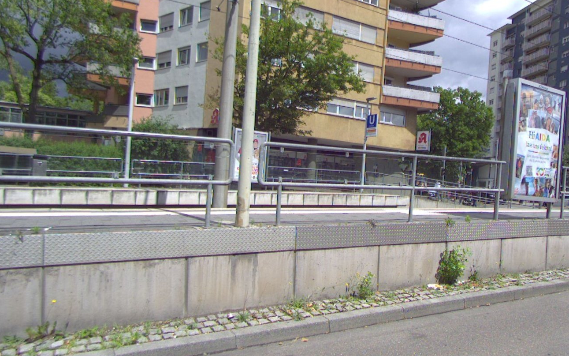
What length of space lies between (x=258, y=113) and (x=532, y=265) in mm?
23449

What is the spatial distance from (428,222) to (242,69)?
123 inches

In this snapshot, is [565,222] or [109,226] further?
[565,222]

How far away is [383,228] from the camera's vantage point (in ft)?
18.0

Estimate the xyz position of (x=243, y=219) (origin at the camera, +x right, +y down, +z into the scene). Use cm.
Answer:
(-46, 47, 506)

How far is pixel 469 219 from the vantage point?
616 centimetres

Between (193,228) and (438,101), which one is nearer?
(193,228)

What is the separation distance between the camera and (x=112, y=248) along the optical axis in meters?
4.01

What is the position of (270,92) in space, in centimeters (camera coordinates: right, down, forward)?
(-69, -439, 2338)

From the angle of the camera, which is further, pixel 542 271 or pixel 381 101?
pixel 381 101

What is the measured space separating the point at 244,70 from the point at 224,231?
1.65 meters

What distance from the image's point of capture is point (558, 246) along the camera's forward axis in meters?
7.21

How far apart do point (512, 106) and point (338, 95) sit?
2509cm

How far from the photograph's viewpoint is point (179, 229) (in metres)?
4.30

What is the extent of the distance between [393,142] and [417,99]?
3645 mm

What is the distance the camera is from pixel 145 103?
34805mm

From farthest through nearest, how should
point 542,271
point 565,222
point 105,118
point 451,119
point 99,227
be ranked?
point 451,119 > point 105,118 > point 565,222 > point 542,271 > point 99,227

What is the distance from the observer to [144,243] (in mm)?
4151

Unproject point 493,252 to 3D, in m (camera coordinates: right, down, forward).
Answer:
(3.21, 1.10, 6.42)

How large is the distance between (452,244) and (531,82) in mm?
3032

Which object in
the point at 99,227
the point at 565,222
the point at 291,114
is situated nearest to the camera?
the point at 99,227

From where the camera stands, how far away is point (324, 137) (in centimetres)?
3223

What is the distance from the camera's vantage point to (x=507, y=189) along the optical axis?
21.7 feet
